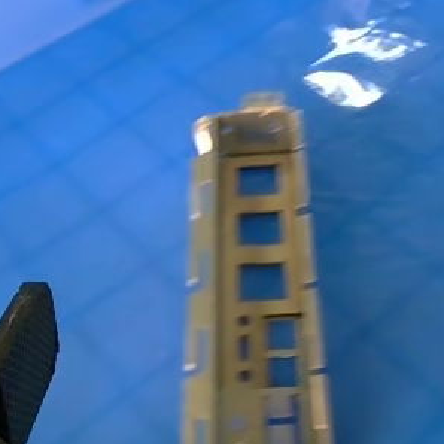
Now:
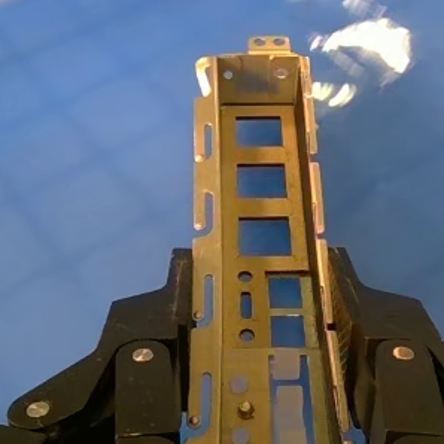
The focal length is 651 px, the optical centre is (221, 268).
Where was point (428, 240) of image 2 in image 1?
[411, 258]
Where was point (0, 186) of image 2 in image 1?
[10, 246]
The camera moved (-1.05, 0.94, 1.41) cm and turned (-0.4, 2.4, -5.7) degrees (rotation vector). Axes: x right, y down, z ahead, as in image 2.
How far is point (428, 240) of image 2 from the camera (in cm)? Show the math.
In image 1: (411, 258)
Lens distortion: small
With the camera's turn undone = (411, 258) rotated by (0.4, -2.4, 5.7) degrees = (382, 271)
Shift in x = 382 - 428 = -46 px
Pixels from centre = 382 - 221 = 161 px
Depth = (focal length × move right - pixels from centre × move ahead) / shift = (651 × (-1.05) - 161 × 1.41) / (-46) = (-683.55 - 227.01) / (-46) = -910.56 / (-46) = 19.8 cm
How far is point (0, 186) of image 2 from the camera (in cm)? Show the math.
In image 1: (10, 246)
Lens distortion: small
With the camera's turn undone = (10, 246) rotated by (0.4, -2.4, 5.7) degrees = (-17, 219)
Shift in y = 219 - 186 = 33 px
Pixels from centre = 219 - 268 = -49 px
Depth = (focal length × move down - pixels from centre × move ahead) / shift = (651 × 0.94 - (-49) × 1.41) / 33 = (611.94 - (-69.09)) / 33 = 681.03 / 33 = 20.6 cm
